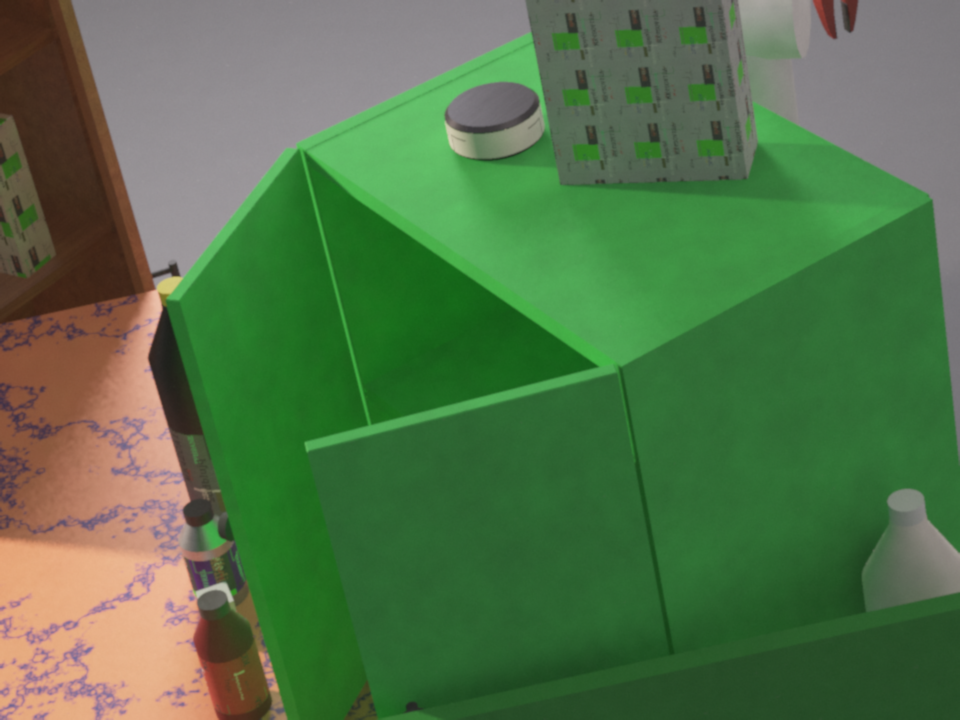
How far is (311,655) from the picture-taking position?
101.41 inches

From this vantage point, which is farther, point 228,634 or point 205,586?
point 205,586

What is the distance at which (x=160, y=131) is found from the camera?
5.14 metres

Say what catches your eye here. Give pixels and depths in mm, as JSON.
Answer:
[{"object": "bottle", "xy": [210, 552], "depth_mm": 2783}]

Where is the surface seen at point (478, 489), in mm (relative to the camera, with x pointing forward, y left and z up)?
(2137, 1, -100)

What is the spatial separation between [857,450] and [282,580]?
1.818 ft

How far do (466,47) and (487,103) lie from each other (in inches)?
110.62

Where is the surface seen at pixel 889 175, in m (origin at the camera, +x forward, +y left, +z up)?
(2.263, -0.336, 0.151)

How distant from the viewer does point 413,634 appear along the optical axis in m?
2.20

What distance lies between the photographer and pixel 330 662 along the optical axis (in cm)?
261.4

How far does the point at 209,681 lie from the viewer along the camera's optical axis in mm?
2653

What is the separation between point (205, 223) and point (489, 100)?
8.085 feet

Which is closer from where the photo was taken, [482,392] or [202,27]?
[482,392]

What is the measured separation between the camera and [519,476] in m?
2.14

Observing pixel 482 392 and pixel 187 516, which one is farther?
pixel 187 516

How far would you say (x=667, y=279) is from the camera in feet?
7.20

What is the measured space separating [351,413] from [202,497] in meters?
0.32

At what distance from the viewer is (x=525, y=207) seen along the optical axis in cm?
232.5
